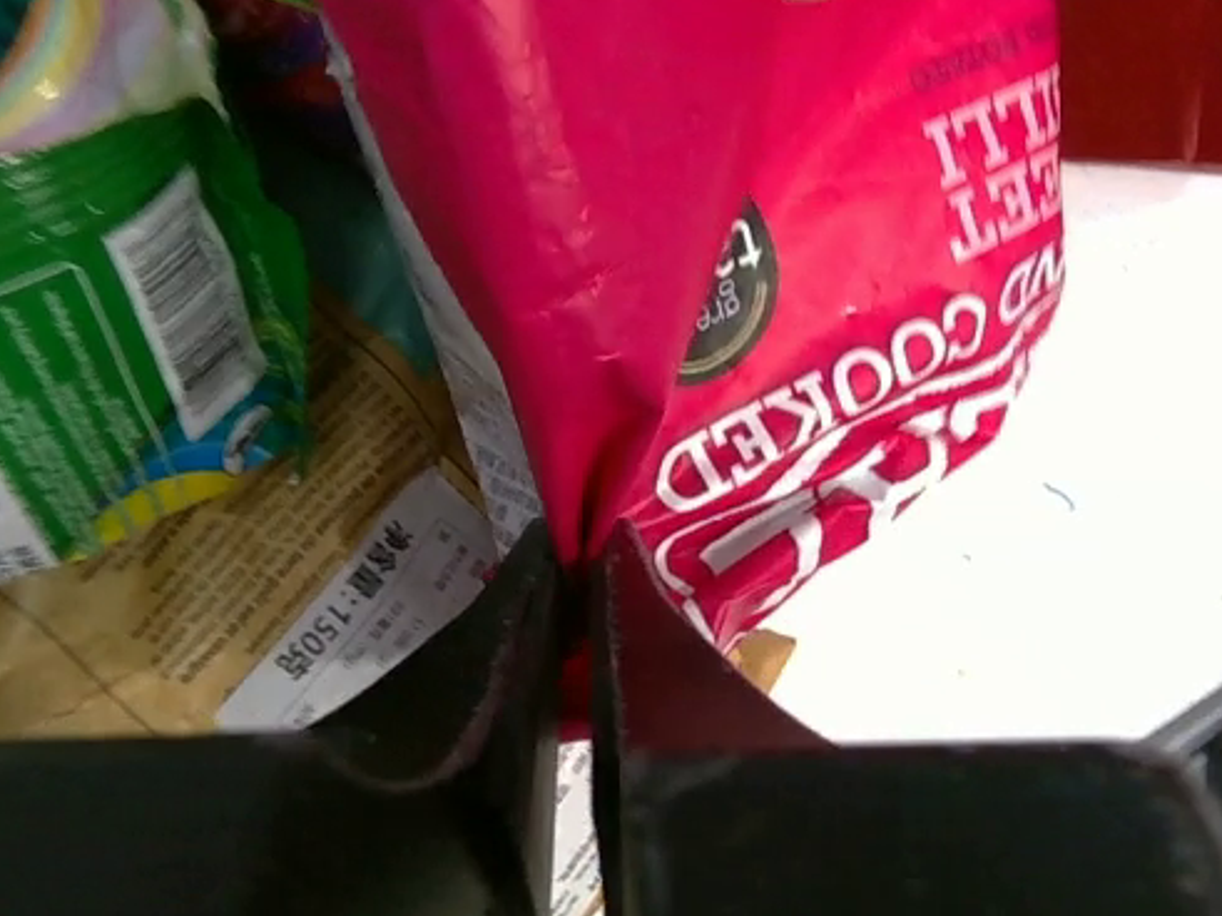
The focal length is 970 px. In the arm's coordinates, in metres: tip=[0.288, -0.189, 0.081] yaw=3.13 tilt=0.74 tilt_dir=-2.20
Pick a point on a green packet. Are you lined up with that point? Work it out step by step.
Green packet: pixel (65, 329)
Where the gripper would land if lowered straight down: (487, 447)
Offset right in the picture ≈ -0.065 m
Offset up in the picture ≈ 0.036 m
Picture right, in the arm's axes = (cos(yaw), sin(yaw)) = (cos(3.13), sin(3.13)) = (-1.000, 0.012)
Picture up, in the arm's axes = (-sin(yaw), cos(yaw)) = (-0.012, -1.000)
Move = offset right × picture right + offset up × picture up = -0.065 × (-1.000, 0.012) + 0.036 × (-0.012, -1.000) = (0.065, -0.037) m
Target = tip + move = (0.288, -0.189) + (0.065, -0.037) = (0.353, -0.226) m
Distance to move = √(0.065² + (-0.037)²) = 0.075 m
Lined up (within 0.02 m)? 0.075 ≥ 0.02, so no
